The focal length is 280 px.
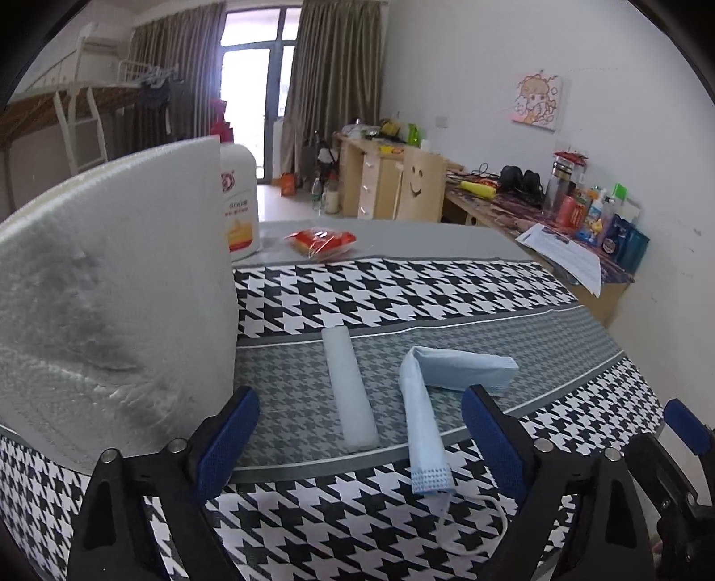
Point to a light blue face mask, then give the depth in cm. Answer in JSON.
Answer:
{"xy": [418, 406], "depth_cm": 14.2}

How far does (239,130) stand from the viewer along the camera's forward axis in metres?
2.727

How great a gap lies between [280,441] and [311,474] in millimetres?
30

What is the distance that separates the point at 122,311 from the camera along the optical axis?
0.175 ft

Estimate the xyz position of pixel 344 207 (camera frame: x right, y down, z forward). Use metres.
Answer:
(-0.141, -0.953, 2.404)

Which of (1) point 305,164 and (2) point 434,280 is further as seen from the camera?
(1) point 305,164

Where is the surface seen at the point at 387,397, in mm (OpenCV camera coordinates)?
(20, 63, 195)

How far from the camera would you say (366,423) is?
166mm

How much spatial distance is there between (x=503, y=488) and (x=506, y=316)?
0.261 metres

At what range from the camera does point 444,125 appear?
5.256ft

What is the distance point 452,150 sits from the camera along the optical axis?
61.94 inches

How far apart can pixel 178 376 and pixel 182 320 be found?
0.080 feet

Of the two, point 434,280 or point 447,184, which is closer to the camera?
point 434,280

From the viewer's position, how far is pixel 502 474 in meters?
0.070

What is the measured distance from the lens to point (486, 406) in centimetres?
9.1

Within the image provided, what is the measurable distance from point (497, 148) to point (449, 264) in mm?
1312

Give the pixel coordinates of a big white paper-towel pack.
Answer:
(112, 304)

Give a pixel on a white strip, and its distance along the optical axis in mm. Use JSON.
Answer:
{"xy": [351, 393], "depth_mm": 182}

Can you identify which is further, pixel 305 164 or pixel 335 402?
pixel 305 164

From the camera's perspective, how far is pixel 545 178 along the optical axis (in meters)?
0.917
